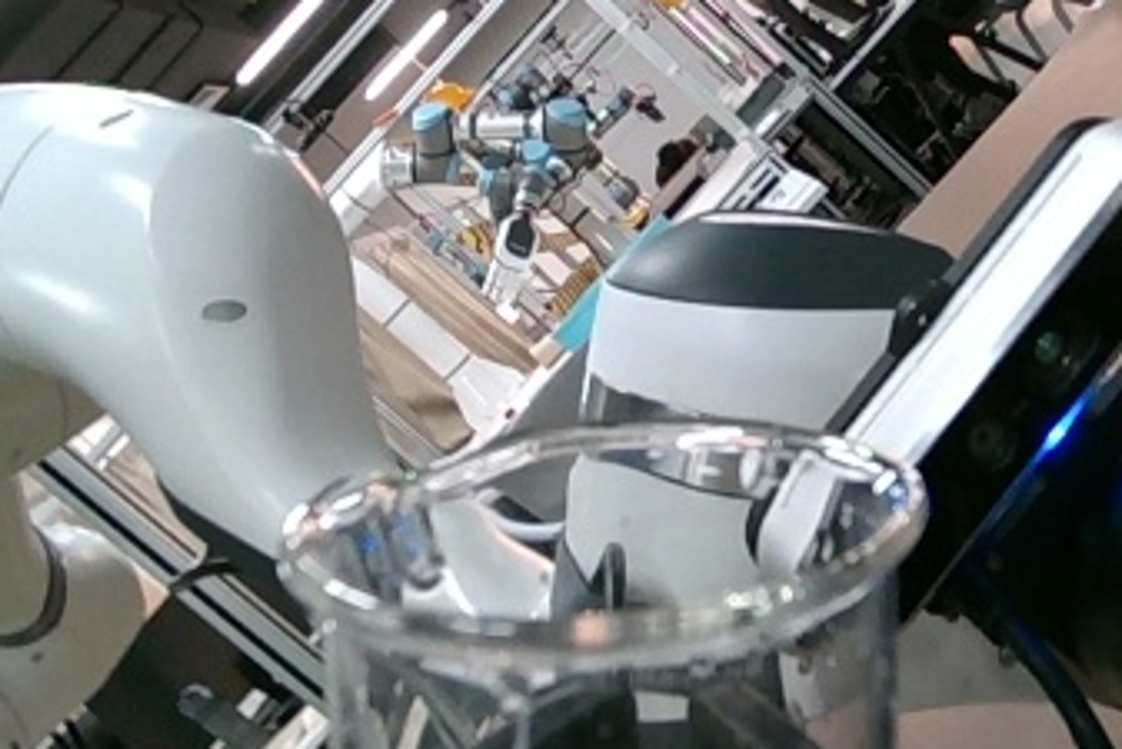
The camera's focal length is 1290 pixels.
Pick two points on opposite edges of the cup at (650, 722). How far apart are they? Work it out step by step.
Real size ≈ 4.4 cm
Edge pixels: (331, 722), (890, 722)
Apparent size = 890 - 331 = 559 px
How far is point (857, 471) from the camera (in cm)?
12.5
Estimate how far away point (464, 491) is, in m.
0.128
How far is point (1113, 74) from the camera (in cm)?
114.8
